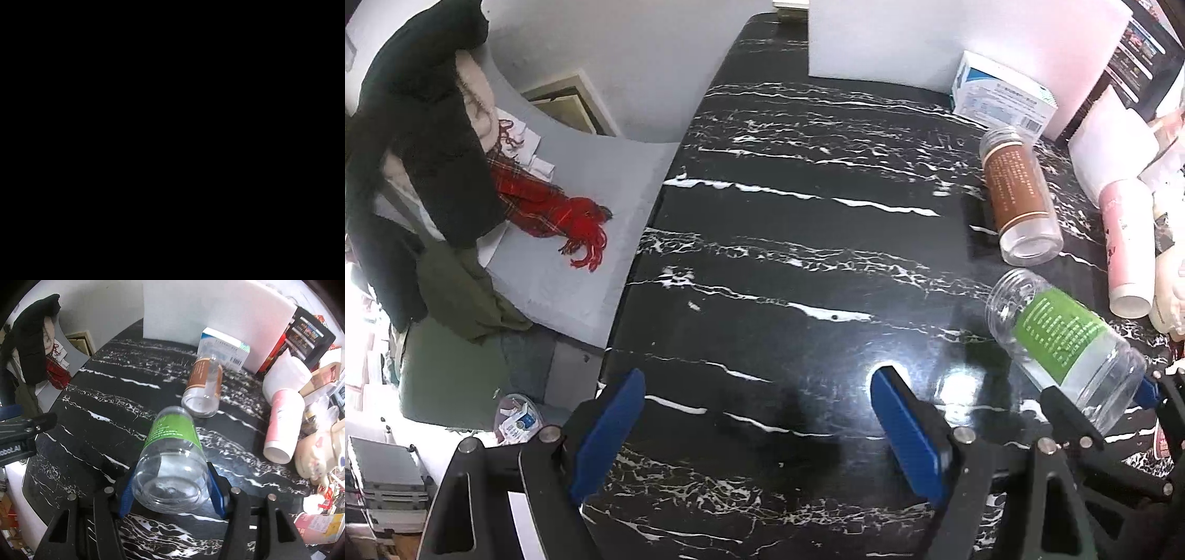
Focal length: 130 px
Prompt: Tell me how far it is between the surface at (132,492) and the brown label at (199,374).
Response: 19.3 cm

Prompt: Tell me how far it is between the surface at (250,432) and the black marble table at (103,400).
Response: 30.1 cm

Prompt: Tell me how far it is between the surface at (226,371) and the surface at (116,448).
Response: 30.3 cm

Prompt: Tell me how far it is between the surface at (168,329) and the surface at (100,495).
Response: 39.7 cm

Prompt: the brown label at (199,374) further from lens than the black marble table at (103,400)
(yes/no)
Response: no

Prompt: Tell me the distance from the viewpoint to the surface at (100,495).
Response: 6.6 cm

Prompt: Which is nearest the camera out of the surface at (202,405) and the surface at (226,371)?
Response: the surface at (202,405)

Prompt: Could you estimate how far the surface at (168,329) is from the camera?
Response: 29.9 cm

